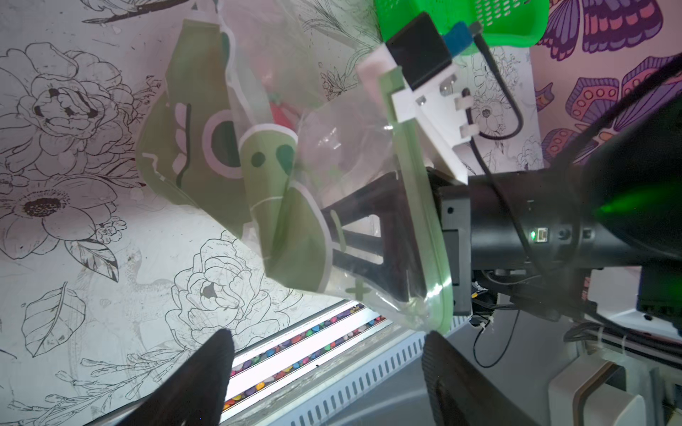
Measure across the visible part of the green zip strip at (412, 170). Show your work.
Real size ≈ 13.1 cm
Endpoints: (392, 70), (446, 331)
Size in pixels = sqrt((446 - 392)^2 + (331 - 70)^2) = 267 px
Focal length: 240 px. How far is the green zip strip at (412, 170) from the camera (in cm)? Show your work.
Distance = focal length * real size / size in pixels = 240 * 13.1 / 267 = 11.8 cm
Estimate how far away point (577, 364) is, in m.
0.542
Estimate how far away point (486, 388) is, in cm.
6.5
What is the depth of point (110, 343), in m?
0.222
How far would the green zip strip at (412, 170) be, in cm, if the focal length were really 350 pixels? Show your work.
Distance = focal length * real size / size in pixels = 350 * 13.1 / 267 = 17.2 cm
